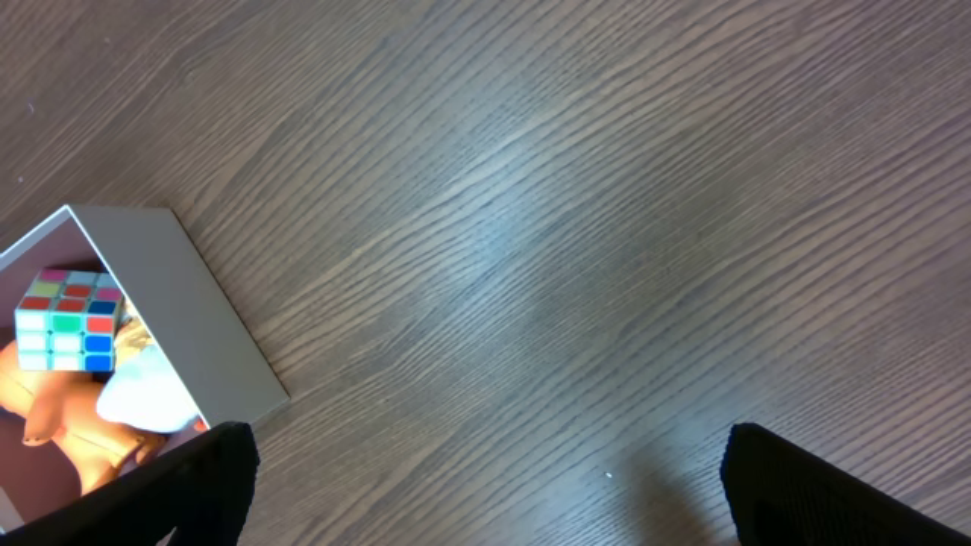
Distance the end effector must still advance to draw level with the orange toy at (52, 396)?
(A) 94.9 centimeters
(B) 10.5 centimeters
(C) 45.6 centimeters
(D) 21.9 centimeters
(D) 21.9 centimeters
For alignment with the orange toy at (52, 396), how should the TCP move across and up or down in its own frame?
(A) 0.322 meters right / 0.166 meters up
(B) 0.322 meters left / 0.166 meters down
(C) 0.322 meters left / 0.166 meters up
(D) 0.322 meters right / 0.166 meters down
(B) 0.322 meters left / 0.166 meters down
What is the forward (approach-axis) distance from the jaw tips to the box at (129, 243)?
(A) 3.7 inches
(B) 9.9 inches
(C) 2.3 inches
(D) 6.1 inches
(B) 9.9 inches
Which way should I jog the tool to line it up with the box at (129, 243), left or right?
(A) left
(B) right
(A) left
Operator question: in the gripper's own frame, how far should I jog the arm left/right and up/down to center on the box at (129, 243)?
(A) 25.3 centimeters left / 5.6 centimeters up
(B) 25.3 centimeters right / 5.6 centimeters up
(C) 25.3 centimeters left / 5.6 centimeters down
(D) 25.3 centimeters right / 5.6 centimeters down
(C) 25.3 centimeters left / 5.6 centimeters down
